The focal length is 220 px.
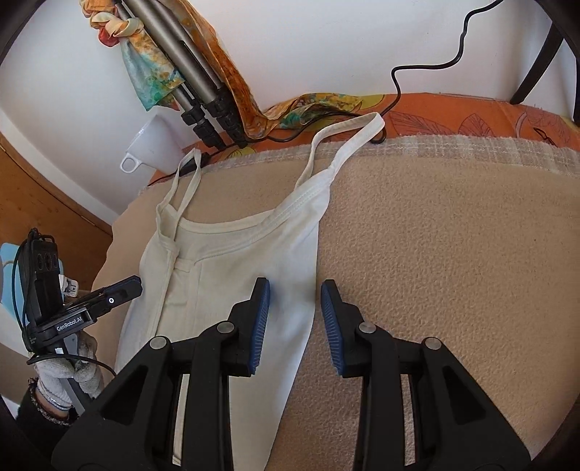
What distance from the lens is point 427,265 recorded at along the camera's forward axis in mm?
106

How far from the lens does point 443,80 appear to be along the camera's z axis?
15.4 centimetres

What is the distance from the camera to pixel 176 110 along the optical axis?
0.756 feet

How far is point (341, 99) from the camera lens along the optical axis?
212 millimetres

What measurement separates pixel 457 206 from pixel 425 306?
66mm

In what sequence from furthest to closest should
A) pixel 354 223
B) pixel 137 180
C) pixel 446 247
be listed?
pixel 137 180
pixel 354 223
pixel 446 247

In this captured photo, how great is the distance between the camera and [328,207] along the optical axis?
15.4 cm

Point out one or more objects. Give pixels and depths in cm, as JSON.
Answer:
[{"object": "beige blanket-covered tabletop", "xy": [435, 254], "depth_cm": 10.6}, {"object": "cream-white camisole", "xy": [232, 268], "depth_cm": 16.0}, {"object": "orange cloth", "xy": [453, 112], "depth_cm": 15.1}]

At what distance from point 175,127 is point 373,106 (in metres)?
0.34

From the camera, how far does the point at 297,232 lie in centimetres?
14.0

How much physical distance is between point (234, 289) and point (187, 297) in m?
0.05

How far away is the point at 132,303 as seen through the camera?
0.659 ft

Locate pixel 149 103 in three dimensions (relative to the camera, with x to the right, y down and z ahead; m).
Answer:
(-0.173, -0.152, 0.200)

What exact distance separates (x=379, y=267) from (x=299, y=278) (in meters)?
0.05

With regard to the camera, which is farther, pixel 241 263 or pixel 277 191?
pixel 277 191

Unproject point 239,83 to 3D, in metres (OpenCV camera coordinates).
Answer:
(-0.055, -0.155, 0.198)

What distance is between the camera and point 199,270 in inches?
6.97

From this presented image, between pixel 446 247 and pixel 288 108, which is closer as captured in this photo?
pixel 446 247
